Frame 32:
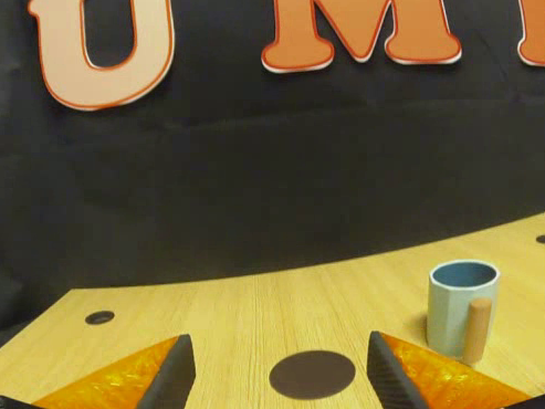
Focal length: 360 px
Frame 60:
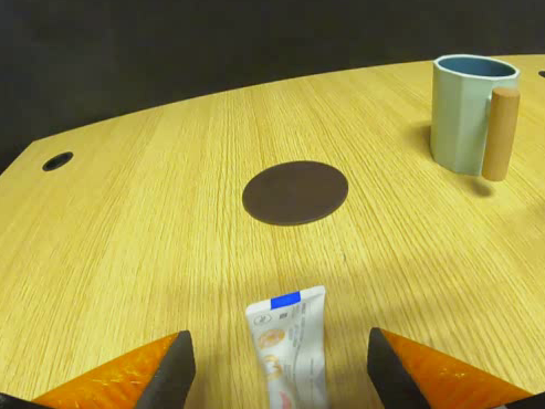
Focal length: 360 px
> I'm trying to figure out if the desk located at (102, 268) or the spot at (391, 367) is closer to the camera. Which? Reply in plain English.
The spot at (391, 367) sits closer.
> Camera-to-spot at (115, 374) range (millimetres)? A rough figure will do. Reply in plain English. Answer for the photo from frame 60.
Looks like 105 millimetres.
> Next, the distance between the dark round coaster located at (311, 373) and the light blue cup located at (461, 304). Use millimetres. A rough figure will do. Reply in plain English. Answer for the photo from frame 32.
Around 191 millimetres.
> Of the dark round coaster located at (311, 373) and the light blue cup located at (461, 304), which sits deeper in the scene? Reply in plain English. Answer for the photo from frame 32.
The dark round coaster sits farther back.
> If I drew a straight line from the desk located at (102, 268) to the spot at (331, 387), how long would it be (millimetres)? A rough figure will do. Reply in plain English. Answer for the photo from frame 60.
The distance is about 220 millimetres.
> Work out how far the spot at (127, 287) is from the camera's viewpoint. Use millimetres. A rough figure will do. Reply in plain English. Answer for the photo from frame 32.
683 millimetres or so.
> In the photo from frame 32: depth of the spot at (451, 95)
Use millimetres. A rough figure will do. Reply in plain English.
Estimated at 591 millimetres.
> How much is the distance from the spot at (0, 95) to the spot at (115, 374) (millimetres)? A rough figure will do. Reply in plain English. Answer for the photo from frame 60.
Just about 701 millimetres.
